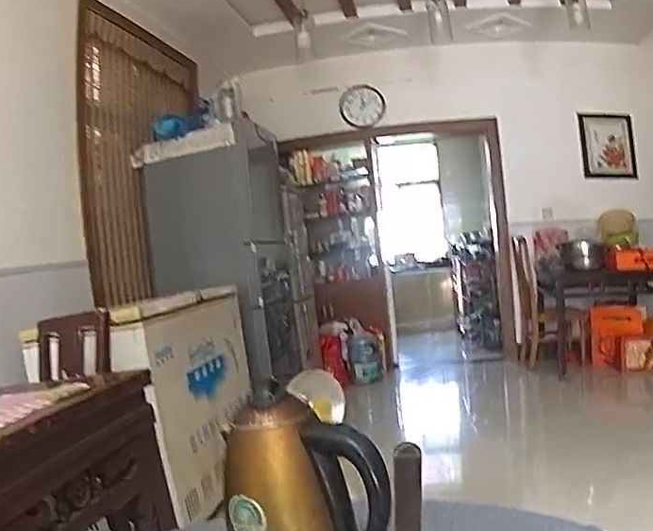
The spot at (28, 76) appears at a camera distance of 2.30 metres.
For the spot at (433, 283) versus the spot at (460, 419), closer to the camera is the spot at (460, 419).
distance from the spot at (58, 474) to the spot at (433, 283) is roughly 4.67 metres
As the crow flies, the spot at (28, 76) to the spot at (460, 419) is 2.92 metres.
